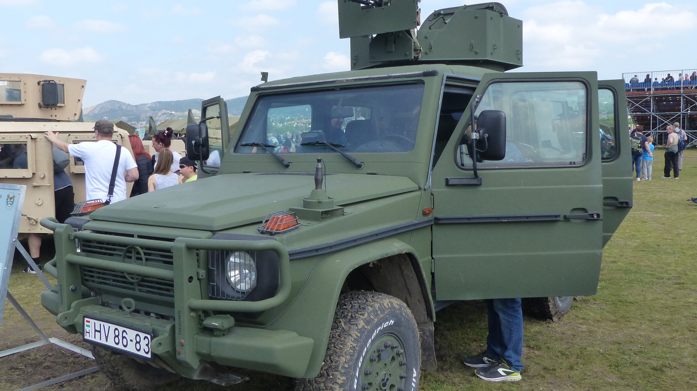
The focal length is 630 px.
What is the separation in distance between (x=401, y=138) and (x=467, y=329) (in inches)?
79.7

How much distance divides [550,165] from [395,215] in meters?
1.12

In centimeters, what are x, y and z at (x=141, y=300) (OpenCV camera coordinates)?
(-105, 53, 318)

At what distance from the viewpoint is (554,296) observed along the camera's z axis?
4087 millimetres

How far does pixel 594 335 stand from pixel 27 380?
14.0 feet

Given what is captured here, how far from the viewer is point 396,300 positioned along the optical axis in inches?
135

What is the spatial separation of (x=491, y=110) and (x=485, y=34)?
2.53 metres

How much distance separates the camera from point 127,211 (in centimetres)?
332

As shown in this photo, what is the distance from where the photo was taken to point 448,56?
5849 millimetres

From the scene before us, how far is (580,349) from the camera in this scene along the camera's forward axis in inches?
190

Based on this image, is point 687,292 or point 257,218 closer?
point 257,218

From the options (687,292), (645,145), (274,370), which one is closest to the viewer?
(274,370)

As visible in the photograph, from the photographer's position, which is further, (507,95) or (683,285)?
(683,285)

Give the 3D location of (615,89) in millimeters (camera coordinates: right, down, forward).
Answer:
(1994, -791, 4748)

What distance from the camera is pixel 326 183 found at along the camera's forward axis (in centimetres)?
371

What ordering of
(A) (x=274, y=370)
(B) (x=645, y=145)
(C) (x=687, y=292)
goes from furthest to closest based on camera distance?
(B) (x=645, y=145) > (C) (x=687, y=292) > (A) (x=274, y=370)

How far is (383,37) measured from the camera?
18.3 feet

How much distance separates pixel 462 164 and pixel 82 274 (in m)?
2.28

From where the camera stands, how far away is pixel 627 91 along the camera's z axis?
34546mm

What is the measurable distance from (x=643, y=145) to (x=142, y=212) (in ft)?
56.7

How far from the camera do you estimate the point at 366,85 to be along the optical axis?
14.0 ft

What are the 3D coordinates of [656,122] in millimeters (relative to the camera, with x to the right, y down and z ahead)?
(16696, -3992, 34527)

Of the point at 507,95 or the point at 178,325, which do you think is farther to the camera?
the point at 507,95
